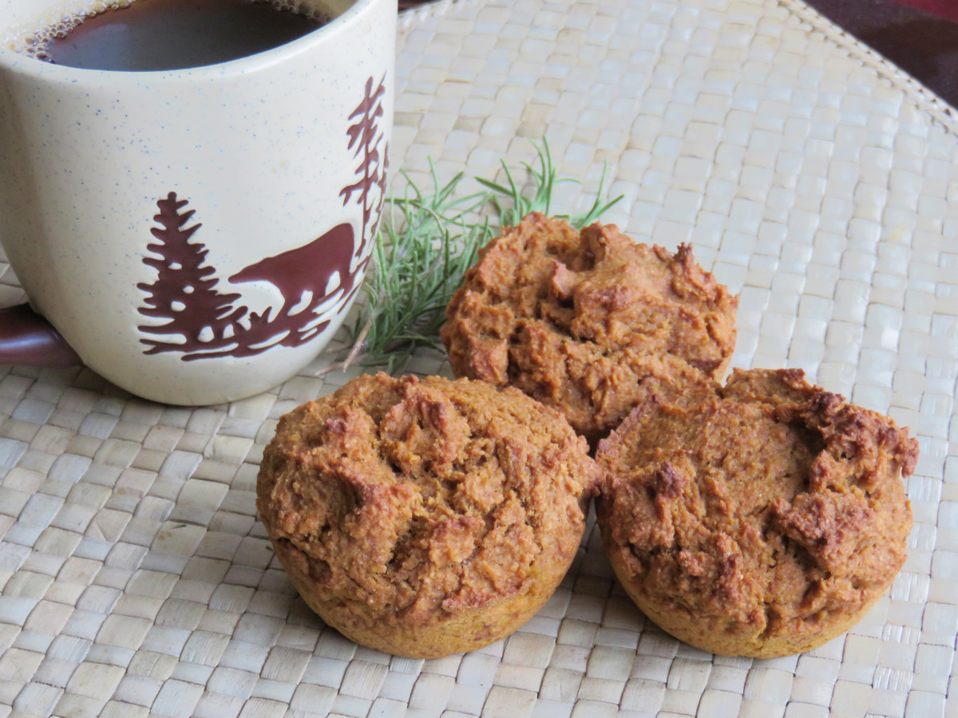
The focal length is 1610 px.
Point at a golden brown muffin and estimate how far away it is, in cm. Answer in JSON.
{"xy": [423, 508], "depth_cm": 32.9}
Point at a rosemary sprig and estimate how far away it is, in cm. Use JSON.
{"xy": [440, 255], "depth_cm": 43.1}
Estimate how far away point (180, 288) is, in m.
0.35
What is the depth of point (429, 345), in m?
0.41
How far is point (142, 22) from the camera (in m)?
0.37
